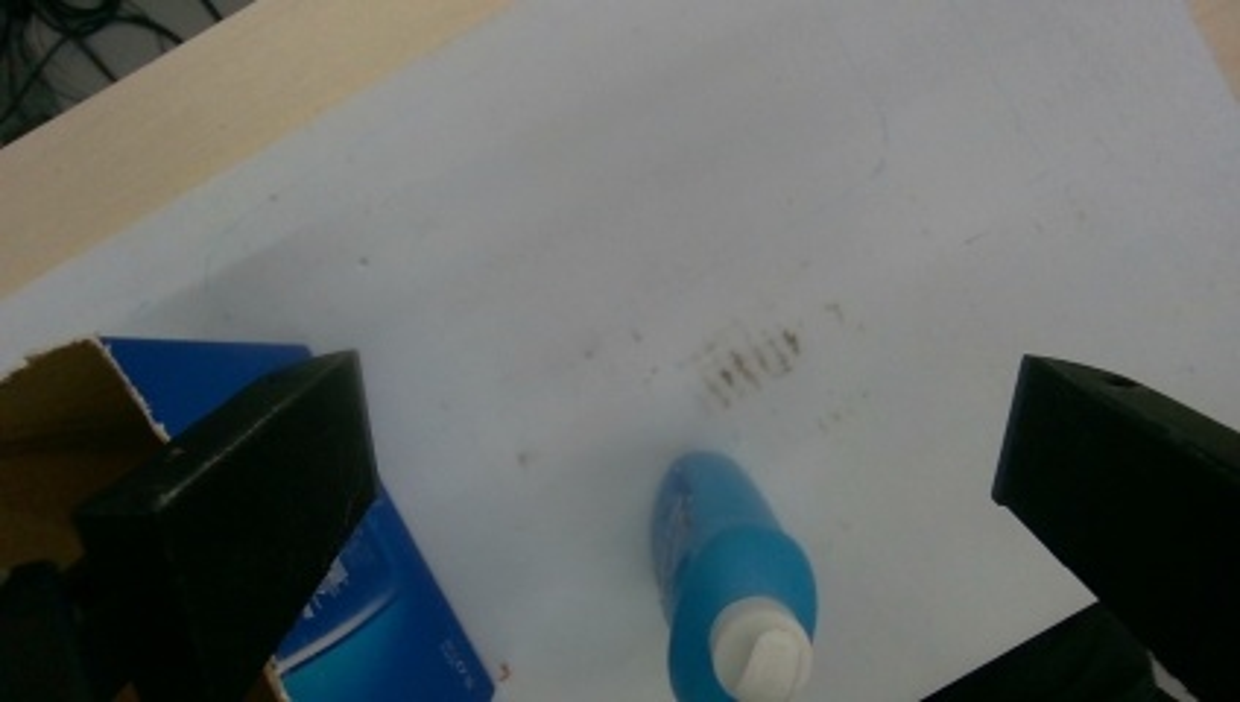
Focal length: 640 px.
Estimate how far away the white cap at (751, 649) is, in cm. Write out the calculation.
Real size ≈ 3.1 cm
Opposite edges: (712, 649), (811, 649)
Apparent size = 811 - 712 = 99 px
Depth = focal length · real size / apparent size = 640 · 3.1 / 99 = 20.0 cm
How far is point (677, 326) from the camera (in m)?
0.39
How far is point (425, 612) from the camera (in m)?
0.36
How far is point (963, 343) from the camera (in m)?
0.39
